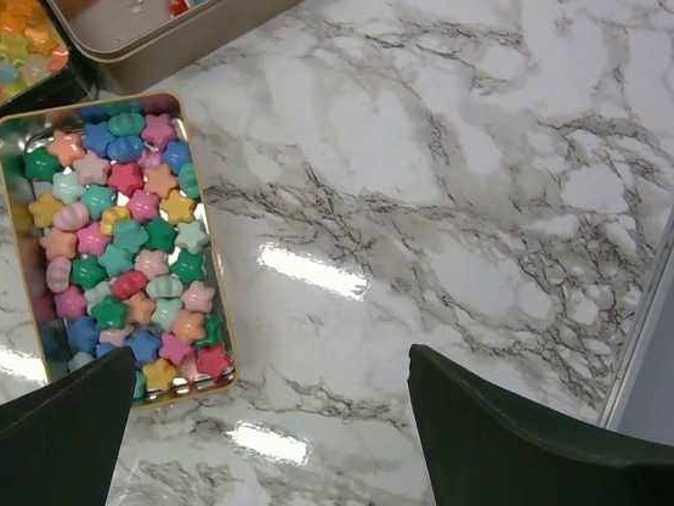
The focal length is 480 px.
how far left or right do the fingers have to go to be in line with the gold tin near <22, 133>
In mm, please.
left 161
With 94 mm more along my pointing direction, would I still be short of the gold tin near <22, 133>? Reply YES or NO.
YES
